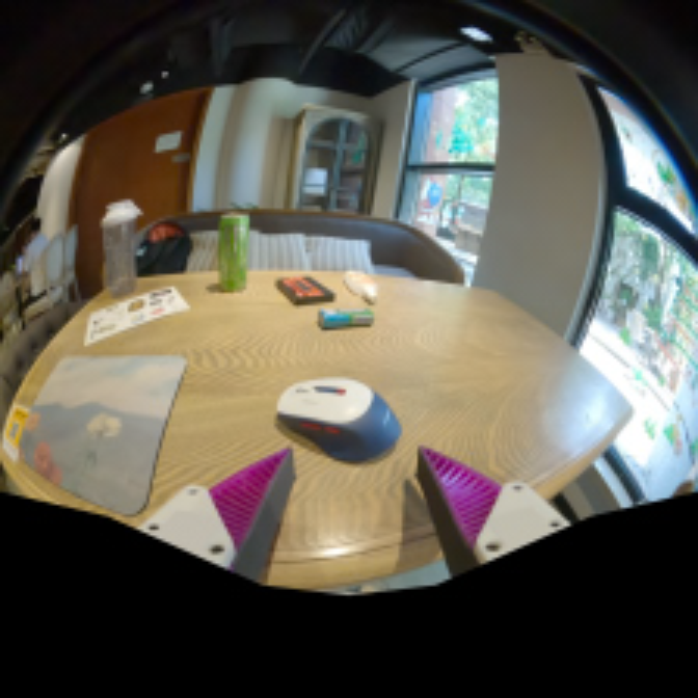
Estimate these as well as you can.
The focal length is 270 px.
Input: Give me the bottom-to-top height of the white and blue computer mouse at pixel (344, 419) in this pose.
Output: 37 millimetres.
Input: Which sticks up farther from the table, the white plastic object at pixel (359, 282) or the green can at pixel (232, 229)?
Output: The green can.
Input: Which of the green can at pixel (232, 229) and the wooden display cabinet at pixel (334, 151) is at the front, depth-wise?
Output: The green can.
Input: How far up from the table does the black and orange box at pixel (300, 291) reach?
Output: 16 millimetres.
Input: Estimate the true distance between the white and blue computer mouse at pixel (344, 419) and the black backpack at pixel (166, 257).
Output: 1361 millimetres.
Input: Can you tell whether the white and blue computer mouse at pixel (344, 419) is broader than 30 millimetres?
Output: Yes.
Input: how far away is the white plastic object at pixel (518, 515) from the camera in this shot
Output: 69 millimetres.
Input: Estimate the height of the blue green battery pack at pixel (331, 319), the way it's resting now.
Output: 23 millimetres.
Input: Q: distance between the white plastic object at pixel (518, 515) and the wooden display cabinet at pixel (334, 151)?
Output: 2846 millimetres.
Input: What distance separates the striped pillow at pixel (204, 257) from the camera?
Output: 1200 millimetres.
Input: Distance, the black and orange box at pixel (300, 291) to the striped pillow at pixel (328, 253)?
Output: 879 millimetres.
